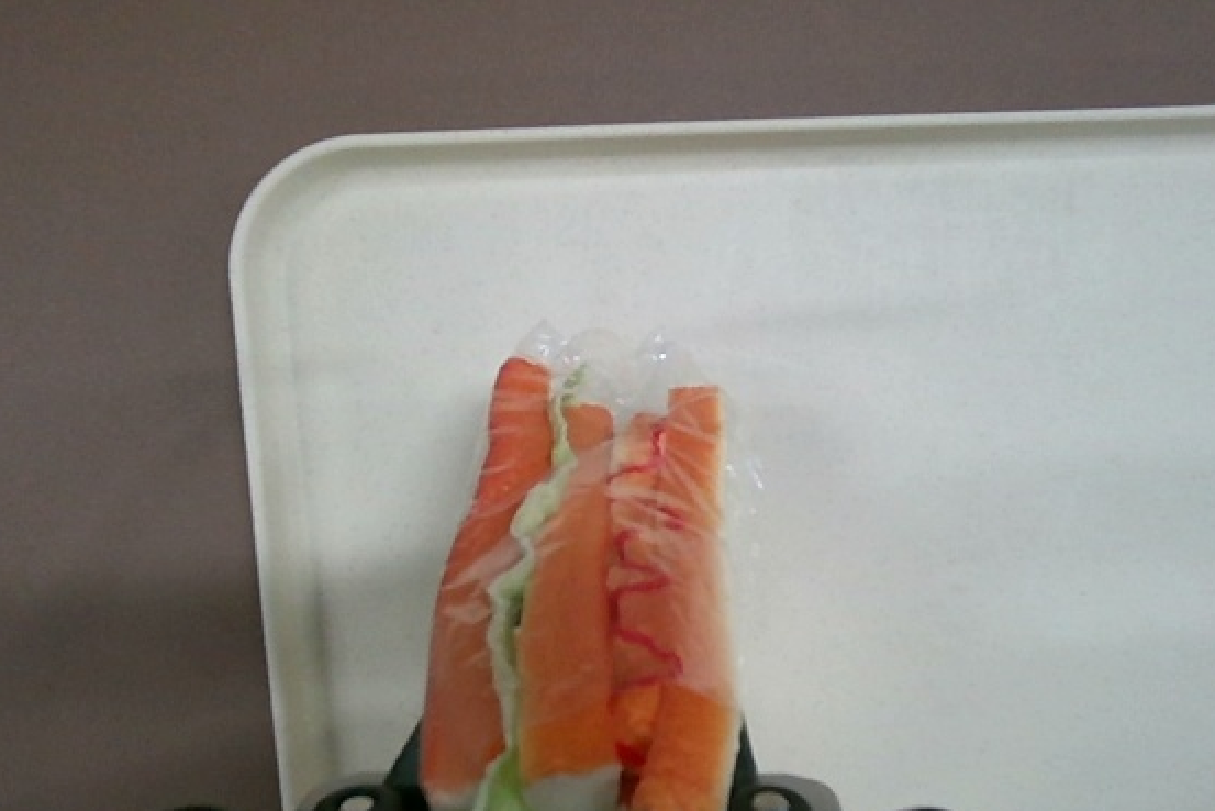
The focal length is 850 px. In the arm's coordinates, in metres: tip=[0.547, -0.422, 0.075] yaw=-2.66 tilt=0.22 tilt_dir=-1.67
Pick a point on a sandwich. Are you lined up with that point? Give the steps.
Sandwich: pixel (585, 642)
Spot straight below the gripper: (591, 739)
Gap right in the picture ≈ -0.003 m
Gap up in the picture ≈ 0.029 m
Picture right, in the arm's axes = (cos(yaw), sin(yaw)) = (cos(-2.66), sin(-2.66)) = (-0.886, -0.463)
Picture up, in the arm's axes = (-sin(yaw), cos(yaw)) = (0.463, -0.886)
Move = gap right × picture right + gap up × picture up = -0.003 × (-0.886, -0.463) + 0.029 × (0.463, -0.886) = (0.016, -0.024) m
New position = tip + move = (0.547, -0.422) + (0.016, -0.024) = (0.563, -0.446) m
Distance to move = √(0.016² + (-0.024)²) = 0.029 m
Lined up (within 0.02 m)? 0.029 ≥ 0.02, so no
